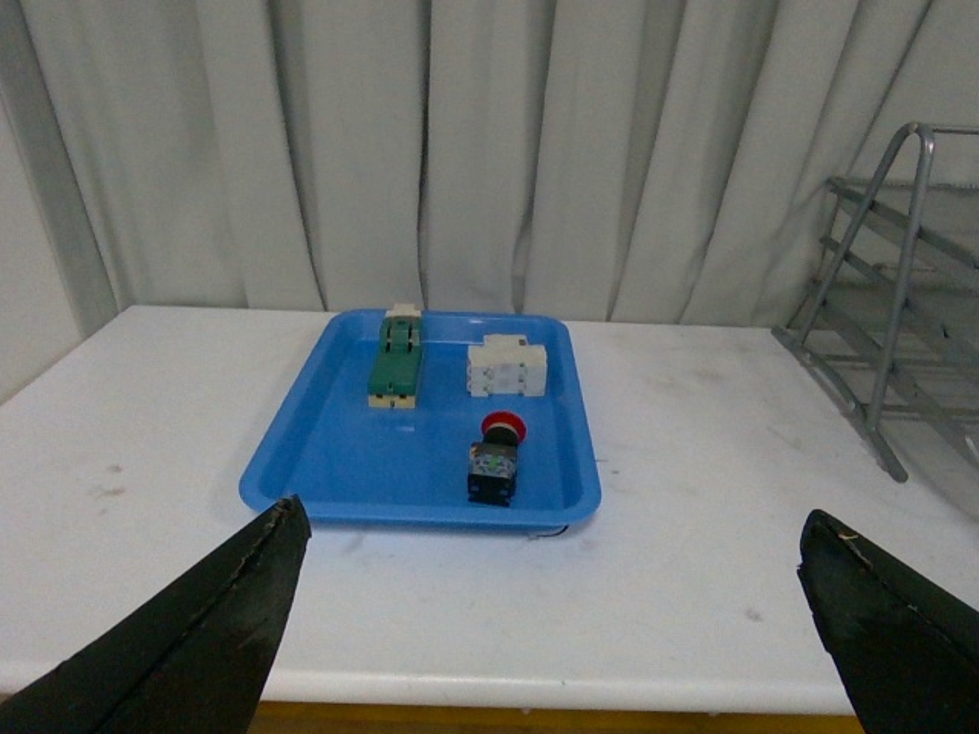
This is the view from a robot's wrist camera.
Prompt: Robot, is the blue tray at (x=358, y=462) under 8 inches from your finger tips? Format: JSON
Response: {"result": false}

